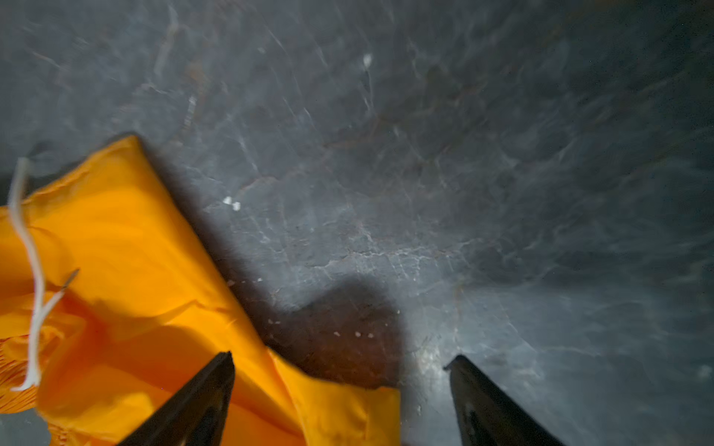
What distance is the point at (404, 116) from the camera at?

114 millimetres.

For the point at (110, 55) and the point at (411, 335), whose distance to the camera is larger?

The point at (110, 55).

If I'm looking through this camera, how far away is the point at (440, 352)?

129 millimetres.

What is the depth value of the point at (522, 146)?

100 millimetres.

What distance separates the point at (386, 167) from the camera?

121 millimetres.

distance camera the point at (328, 413)

109 millimetres.

How much distance lies between the point at (110, 55) and the point at (328, 413), point to point?

248 millimetres.

